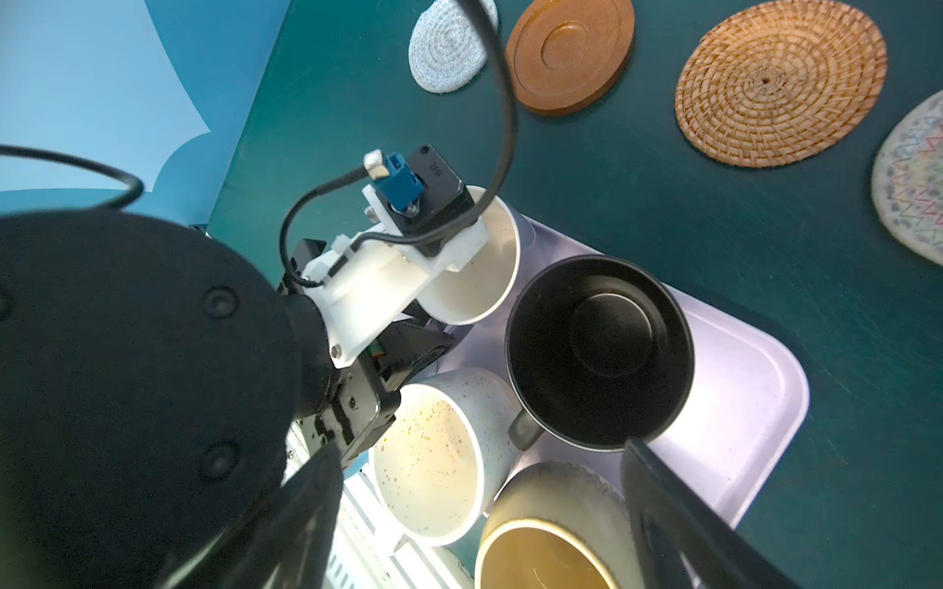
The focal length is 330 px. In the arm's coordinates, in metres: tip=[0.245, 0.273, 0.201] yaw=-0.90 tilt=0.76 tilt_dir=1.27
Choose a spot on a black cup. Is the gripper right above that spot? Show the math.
Black cup: pixel (599, 351)
Going straight down, the gripper lands at: (576, 375)
Gap right in the picture ≈ 0.015 m
Gap up in the picture ≈ 0.015 m
Picture right, in the arm's axes = (cos(yaw), sin(yaw)) = (cos(-0.90), sin(-0.90)) = (0.622, -0.783)
Picture up, in the arm's axes = (-sin(yaw), cos(yaw)) = (0.783, 0.622)
Move = gap right * picture right + gap up * picture up = 0.015 * (0.622, -0.783) + 0.015 * (0.783, 0.622) = (0.021, -0.002) m
New position = tip + move = (0.245, 0.273) + (0.021, -0.002) = (0.266, 0.271) m
Distance to move = sqrt(0.021^2 + (-0.002)^2) = 0.021 m
Lined up (within 0.02 m)? 0.021 >= 0.02, so no
